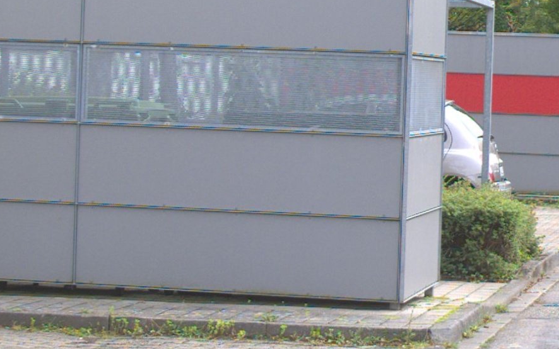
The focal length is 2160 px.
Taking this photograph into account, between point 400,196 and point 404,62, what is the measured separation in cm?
88

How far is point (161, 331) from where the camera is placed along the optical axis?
13.5 meters

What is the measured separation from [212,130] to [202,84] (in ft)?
1.04

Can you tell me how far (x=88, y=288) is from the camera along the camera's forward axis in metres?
15.3

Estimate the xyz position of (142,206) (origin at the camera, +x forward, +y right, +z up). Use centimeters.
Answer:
(1468, -93, -22)

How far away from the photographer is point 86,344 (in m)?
13.0

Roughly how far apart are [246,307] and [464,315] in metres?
1.43

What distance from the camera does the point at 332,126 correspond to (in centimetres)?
1439

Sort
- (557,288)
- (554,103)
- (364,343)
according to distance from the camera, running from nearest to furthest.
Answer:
(364,343), (557,288), (554,103)

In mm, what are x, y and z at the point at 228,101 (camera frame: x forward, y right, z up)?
(14519, -342, 486)

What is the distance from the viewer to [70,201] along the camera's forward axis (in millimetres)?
14777

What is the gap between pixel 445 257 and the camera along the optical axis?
50.7ft

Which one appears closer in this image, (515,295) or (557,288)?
(515,295)

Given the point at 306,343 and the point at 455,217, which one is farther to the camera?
the point at 455,217

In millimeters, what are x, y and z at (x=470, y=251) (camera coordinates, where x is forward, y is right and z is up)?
(17617, 1563, -621)

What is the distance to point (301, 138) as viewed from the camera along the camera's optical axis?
14381 mm

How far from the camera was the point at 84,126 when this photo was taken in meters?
14.7

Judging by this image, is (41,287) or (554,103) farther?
(554,103)

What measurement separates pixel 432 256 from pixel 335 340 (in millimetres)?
1917

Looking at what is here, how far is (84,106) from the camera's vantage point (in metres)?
14.9

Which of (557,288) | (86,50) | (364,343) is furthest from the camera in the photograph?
(557,288)

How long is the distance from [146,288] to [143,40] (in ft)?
6.18

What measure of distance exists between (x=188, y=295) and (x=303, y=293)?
3.09 ft
